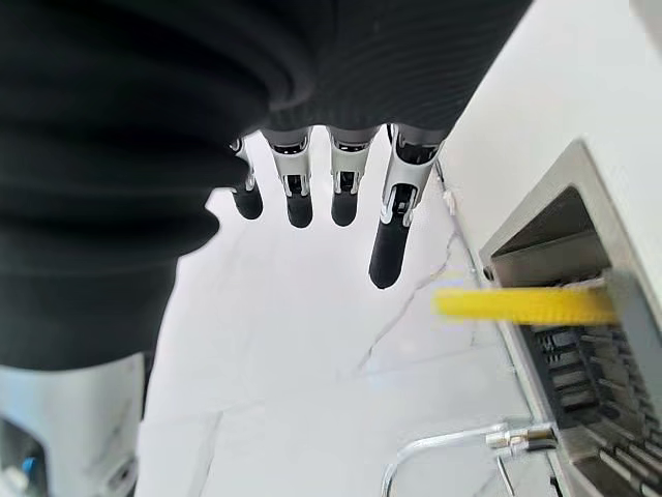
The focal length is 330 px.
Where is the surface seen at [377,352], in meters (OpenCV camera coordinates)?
(0.133, 0.186, 0.704)

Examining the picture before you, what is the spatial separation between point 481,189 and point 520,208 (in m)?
0.142

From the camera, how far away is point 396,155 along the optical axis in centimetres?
12.6

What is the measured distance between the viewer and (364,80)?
0.068 m

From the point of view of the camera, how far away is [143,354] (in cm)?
6.3

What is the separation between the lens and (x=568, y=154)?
24.0 cm

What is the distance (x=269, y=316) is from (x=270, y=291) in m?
0.061

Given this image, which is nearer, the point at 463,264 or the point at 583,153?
the point at 583,153

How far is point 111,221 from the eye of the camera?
4.8 cm

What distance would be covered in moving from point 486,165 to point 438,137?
386 millimetres

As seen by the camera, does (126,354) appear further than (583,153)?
No

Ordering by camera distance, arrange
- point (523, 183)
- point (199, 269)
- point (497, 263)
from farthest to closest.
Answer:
1. point (199, 269)
2. point (497, 263)
3. point (523, 183)

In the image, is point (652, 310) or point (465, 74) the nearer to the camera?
point (465, 74)

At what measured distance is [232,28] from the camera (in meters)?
0.044

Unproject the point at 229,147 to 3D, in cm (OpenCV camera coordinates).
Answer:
(-1.6, -2.2, 6.0)

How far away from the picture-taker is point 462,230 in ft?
2.239

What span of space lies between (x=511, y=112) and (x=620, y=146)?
15.2 centimetres

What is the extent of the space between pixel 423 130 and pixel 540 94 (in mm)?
230

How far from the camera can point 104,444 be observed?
5.8 cm

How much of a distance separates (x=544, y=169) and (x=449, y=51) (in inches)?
11.24

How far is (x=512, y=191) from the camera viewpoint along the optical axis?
0.371 metres

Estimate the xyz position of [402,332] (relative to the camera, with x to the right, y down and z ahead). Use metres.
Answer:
(0.187, 0.141, 0.695)

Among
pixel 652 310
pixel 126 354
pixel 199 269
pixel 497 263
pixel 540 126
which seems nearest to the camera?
pixel 126 354
